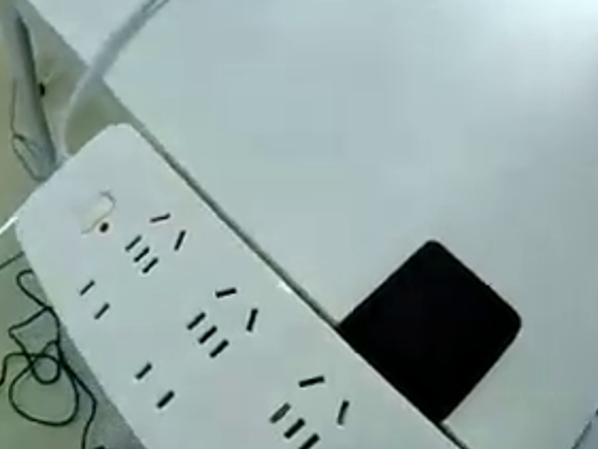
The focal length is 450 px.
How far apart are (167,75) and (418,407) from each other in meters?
0.208

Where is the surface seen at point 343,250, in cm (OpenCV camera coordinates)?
(1.7, 1.0, 17.3)

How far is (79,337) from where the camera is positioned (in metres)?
0.149

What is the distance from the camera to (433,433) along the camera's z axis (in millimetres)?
122

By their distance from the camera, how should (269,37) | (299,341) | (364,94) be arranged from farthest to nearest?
(269,37) > (364,94) > (299,341)

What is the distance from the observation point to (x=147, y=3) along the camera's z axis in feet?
0.911

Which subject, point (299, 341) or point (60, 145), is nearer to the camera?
point (299, 341)

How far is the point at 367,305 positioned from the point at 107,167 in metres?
0.125

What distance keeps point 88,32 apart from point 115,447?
0.842 meters

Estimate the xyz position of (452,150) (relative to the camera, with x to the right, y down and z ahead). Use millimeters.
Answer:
(70, -36, 199)

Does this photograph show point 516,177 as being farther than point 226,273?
Yes

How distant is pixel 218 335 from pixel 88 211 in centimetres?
8.1

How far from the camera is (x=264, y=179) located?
0.629 ft

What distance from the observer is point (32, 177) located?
1220 mm

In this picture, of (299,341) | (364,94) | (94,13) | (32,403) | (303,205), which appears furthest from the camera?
(32,403)

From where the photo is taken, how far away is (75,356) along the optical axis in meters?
0.917

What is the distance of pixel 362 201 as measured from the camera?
0.184 meters

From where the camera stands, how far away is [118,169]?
0.600 ft

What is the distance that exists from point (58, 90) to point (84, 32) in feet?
4.374

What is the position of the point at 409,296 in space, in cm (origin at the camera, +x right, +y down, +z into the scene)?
(4.1, 2.6, 16.1)

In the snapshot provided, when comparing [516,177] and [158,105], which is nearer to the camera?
[516,177]

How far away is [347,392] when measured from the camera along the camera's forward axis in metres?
0.131

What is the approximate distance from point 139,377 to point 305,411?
0.058 metres
